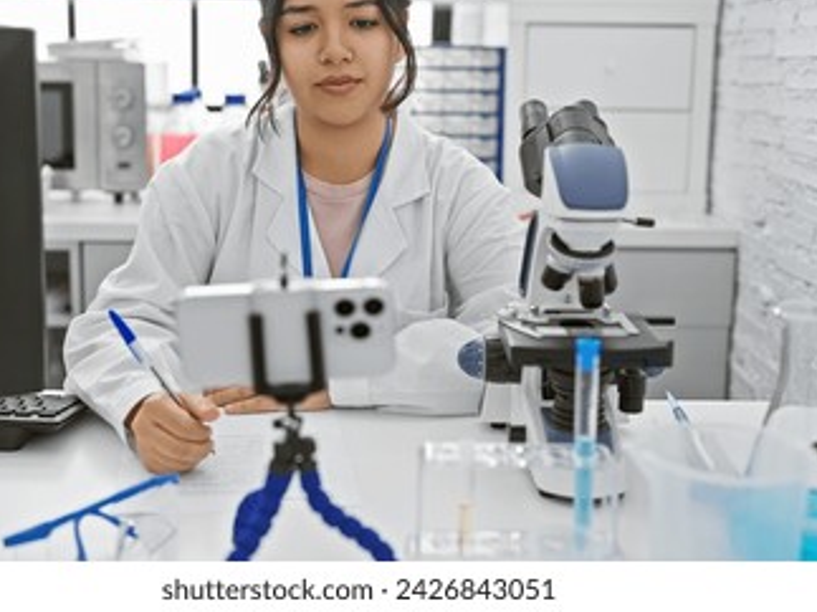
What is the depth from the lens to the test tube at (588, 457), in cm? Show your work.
Opposite edges: (588, 337), (581, 552)
Real span across the line of sight ≈ 16.6 cm
Span in the image = √((588 − 581)² + (552 − 337)²) = 215 px
Focal length ≈ 1080 px
Depth = focal length × real span ÷ span in the image = 1080 × 16.6 ÷ 215 = 83.4 cm
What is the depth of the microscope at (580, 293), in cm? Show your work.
Opposite edges: (575, 103), (573, 497)
Real span across the line of sight ≈ 38.3 cm
Span in the image = √((575 − 573)² + (497 − 103)²) = 394 px
Depth = focal length × real span ÷ span in the image = 1080 × 38.3 ÷ 394 = 105.0 cm
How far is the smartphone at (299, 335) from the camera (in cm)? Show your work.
Opposite edges: (178, 338), (395, 333)
Real span across the line of sight ≈ 14.7 cm
Span in the image = √((395 − 178)² + (338 − 333)²) = 217 px
Depth = focal length × real span ÷ span in the image = 1080 × 14.7 ÷ 217 = 73.2 cm
